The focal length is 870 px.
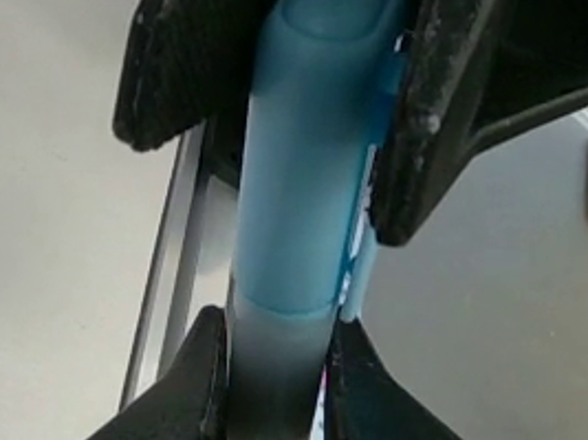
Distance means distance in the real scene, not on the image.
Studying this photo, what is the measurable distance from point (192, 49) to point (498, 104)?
51 mm

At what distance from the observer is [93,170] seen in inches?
15.99

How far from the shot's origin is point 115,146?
0.424m

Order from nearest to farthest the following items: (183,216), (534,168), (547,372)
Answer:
(183,216)
(547,372)
(534,168)

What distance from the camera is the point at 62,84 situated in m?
0.419

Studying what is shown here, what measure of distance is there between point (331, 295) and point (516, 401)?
1.539ft

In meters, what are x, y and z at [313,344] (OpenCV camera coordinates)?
(0.003, 0.018, 0.123)

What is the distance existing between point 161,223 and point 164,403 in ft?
1.069

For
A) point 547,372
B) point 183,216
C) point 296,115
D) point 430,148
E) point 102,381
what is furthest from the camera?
point 547,372

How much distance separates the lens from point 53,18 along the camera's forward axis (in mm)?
438

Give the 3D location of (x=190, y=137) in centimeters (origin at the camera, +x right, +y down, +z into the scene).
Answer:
(-5.6, -4.4, 46.4)

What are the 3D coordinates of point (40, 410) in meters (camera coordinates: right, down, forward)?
(-0.097, 0.073, 0.329)

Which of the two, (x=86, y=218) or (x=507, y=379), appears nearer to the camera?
(x=86, y=218)

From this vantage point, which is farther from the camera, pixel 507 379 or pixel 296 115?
pixel 507 379

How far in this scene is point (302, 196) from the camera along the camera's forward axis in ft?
0.336

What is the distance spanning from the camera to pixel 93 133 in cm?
41.7

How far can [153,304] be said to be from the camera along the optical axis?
390 mm

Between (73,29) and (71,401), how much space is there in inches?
7.93

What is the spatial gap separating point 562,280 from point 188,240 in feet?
1.223

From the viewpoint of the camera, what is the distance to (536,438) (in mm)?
551

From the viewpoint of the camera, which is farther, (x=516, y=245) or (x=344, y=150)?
(x=516, y=245)

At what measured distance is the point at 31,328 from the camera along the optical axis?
1.124 ft
